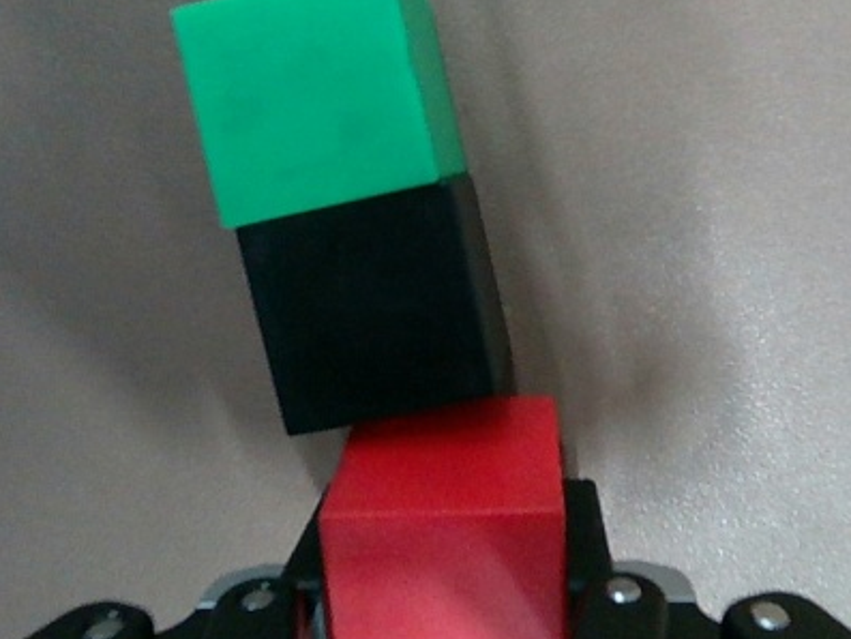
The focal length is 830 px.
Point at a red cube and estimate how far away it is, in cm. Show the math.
Pixel: (440, 517)
Edge pixels: (325, 554), (565, 550)
Size in pixels = √((565 - 325)² + (554 - 550)²) = 240 px
Actual size ≈ 3.4 cm
Distance from the camera = focal length · actual size / size in pixels = 830 · 3.4 / 240 = 11.8 cm
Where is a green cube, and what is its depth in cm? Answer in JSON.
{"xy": [322, 101], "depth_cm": 12.5}
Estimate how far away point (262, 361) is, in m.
0.17
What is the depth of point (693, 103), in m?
0.16
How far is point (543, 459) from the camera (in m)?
0.13
